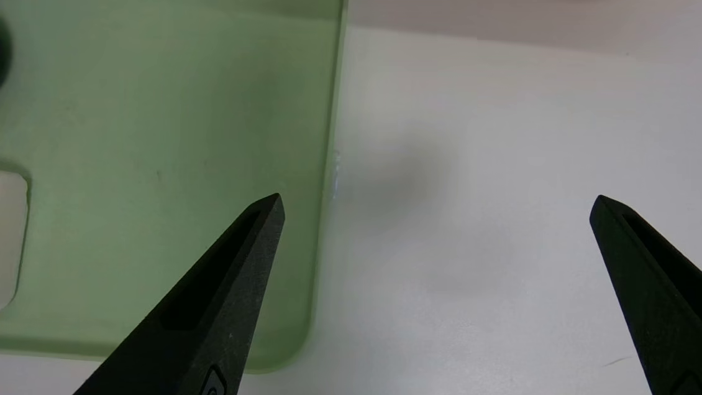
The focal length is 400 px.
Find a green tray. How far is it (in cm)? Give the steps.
Pixel: (166, 94)
Edges: (30, 185), (325, 185)
Apparent size = 325 - 30 = 295 px
Physical size ≈ 18.3 cm
Distance = focal length × physical size / apparent size = 400 × 18.3 / 295 = 24.8 cm
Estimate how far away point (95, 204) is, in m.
0.25
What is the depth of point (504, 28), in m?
0.27
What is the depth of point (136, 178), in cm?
25.2
